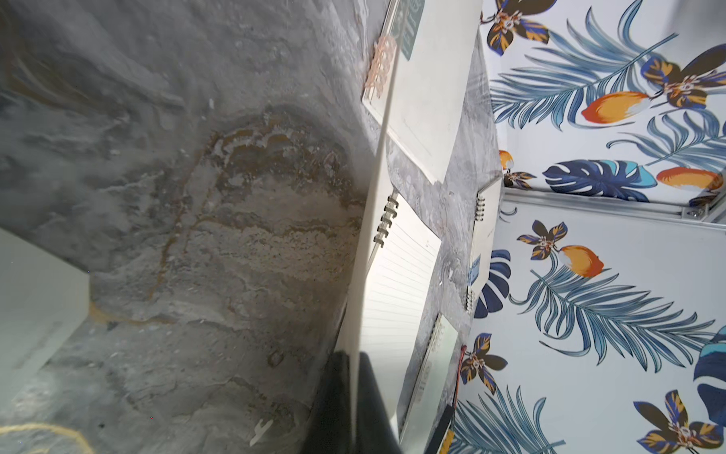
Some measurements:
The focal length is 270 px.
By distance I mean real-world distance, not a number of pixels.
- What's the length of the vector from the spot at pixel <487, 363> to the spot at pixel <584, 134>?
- 555 mm
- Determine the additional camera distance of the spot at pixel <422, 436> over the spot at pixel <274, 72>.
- 366 mm
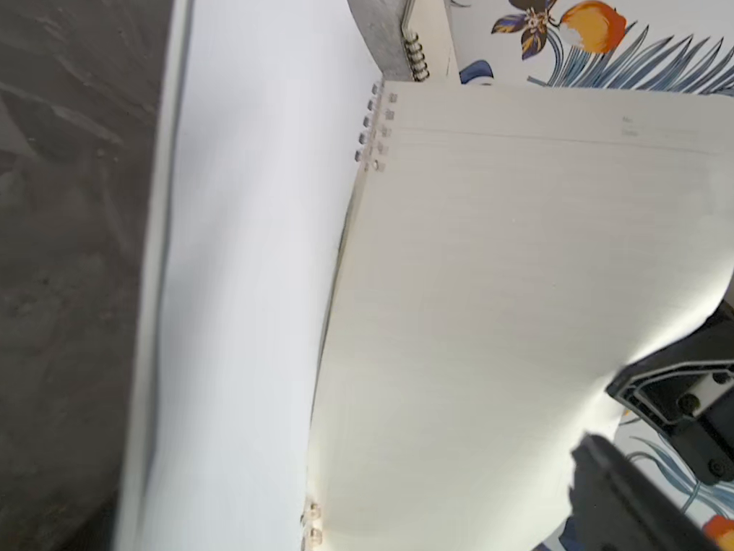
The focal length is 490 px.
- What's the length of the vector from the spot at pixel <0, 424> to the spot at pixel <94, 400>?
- 25 mm
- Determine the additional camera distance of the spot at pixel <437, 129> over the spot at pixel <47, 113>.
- 128 mm
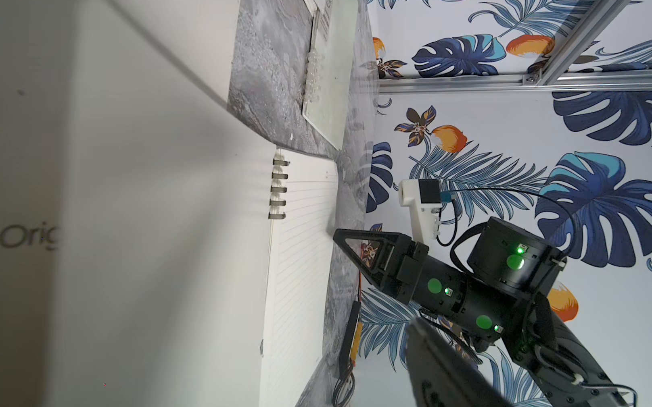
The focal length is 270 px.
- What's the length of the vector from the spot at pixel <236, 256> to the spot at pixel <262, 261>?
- 35 mm
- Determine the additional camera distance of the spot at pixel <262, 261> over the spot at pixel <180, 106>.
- 90 mm
